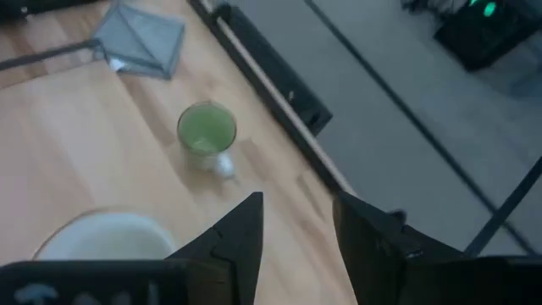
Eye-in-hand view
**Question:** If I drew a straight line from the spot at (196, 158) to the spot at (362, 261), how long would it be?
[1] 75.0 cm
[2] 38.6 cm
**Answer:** 2

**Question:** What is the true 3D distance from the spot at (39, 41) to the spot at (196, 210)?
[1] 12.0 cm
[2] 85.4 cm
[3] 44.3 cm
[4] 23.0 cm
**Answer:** 3

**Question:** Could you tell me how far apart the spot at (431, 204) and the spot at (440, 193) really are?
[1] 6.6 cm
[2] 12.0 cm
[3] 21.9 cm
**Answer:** 2

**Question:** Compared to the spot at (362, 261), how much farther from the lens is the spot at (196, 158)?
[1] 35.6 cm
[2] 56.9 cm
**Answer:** 1

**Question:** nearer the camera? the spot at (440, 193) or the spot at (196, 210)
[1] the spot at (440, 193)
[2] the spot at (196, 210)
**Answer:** 2

